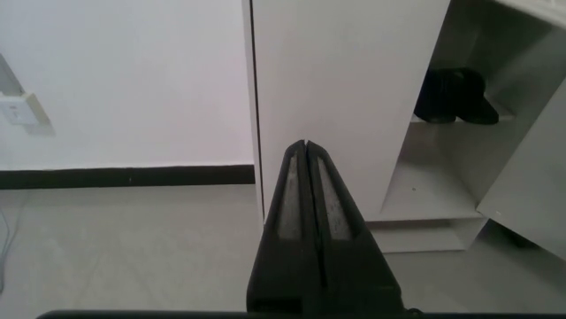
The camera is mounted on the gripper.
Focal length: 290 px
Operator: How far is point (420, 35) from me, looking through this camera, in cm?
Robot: 36.7 centimeters
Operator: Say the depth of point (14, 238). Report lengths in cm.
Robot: 73.9 centimeters
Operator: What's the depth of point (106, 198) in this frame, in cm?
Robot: 81.9 centimeters
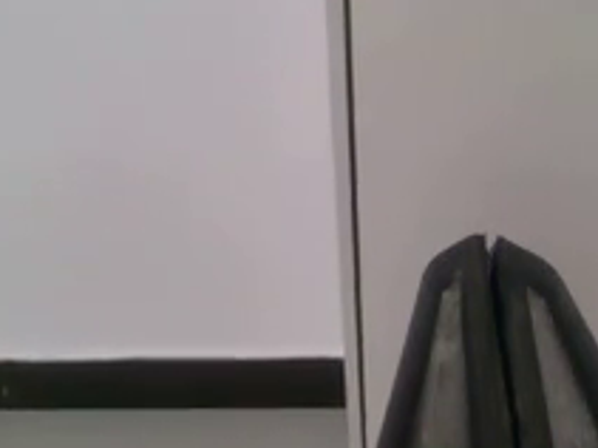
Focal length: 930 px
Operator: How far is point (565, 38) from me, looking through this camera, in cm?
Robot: 47.8 centimeters
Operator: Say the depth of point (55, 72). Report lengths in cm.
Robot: 82.1 centimeters
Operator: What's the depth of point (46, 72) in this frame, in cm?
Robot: 82.1 centimeters
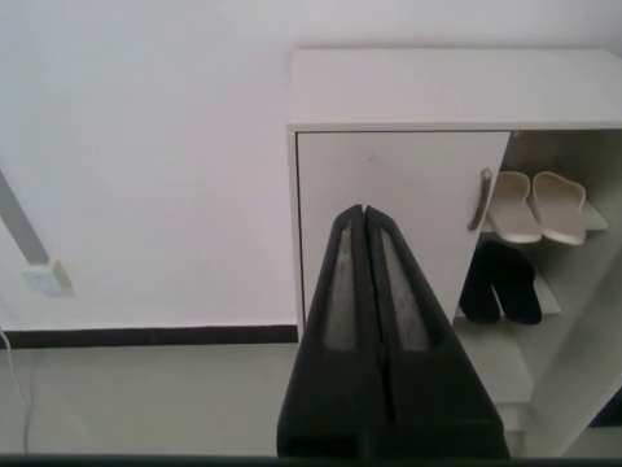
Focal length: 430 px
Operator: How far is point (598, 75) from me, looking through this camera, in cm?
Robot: 56.4 centimeters
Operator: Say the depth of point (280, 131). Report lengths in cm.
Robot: 74.6 centimeters
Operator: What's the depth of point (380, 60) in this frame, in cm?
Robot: 60.6 centimeters
